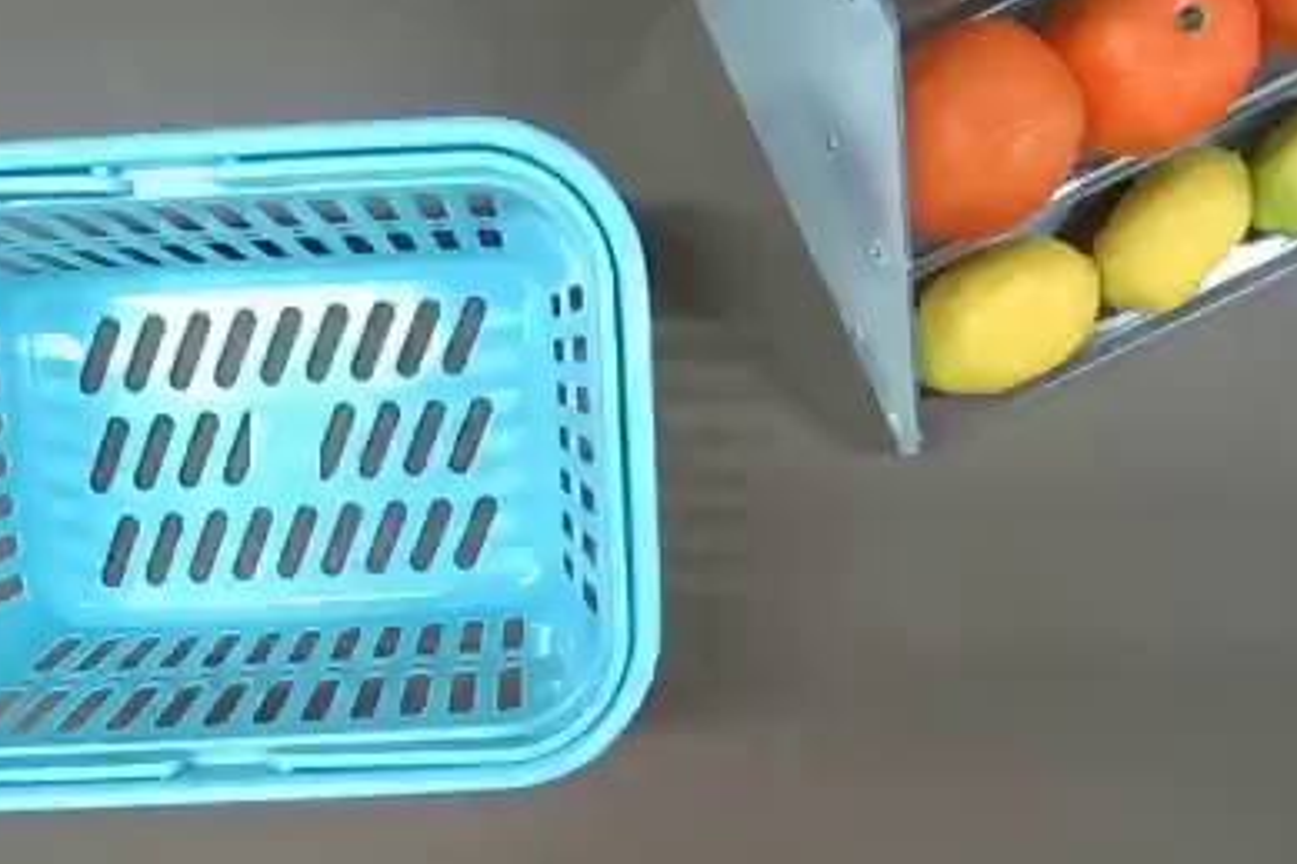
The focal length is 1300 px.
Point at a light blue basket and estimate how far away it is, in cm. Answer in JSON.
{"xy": [181, 465], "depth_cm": 62.6}
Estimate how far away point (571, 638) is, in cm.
53.8
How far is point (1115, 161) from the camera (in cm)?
53.8
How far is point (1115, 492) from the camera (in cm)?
62.5
